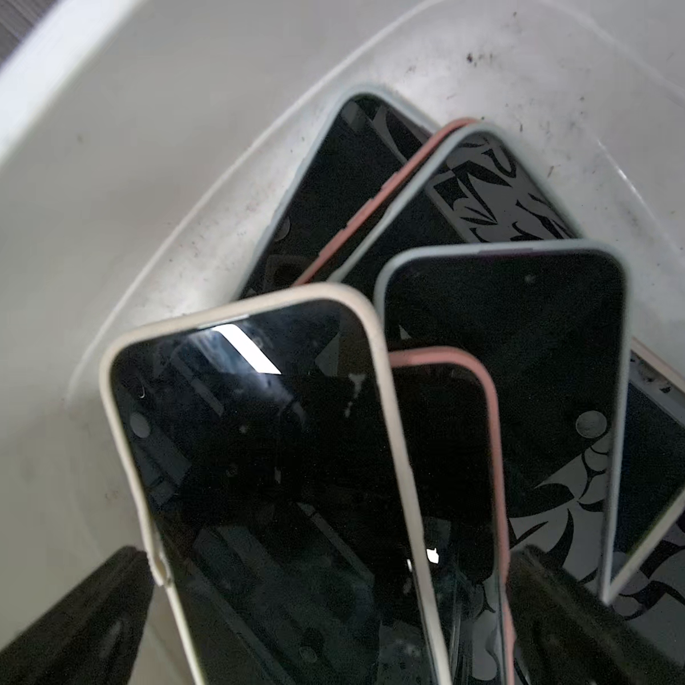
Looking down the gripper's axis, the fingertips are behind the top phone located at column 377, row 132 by 8.2 centimeters.
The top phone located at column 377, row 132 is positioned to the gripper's right.
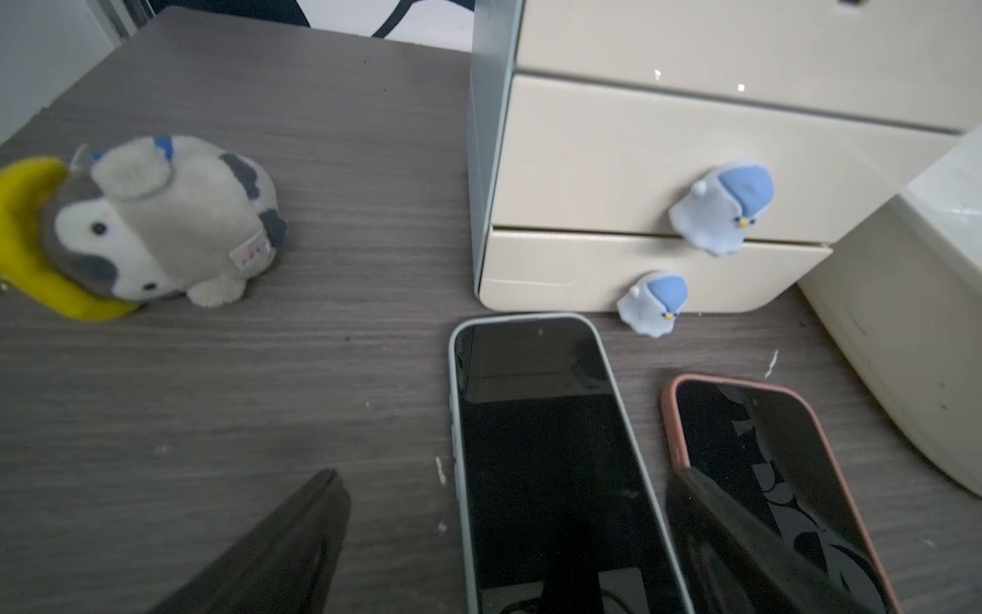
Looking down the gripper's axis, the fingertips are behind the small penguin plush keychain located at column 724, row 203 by 6.0 centimeters.
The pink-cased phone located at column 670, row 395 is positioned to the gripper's right.
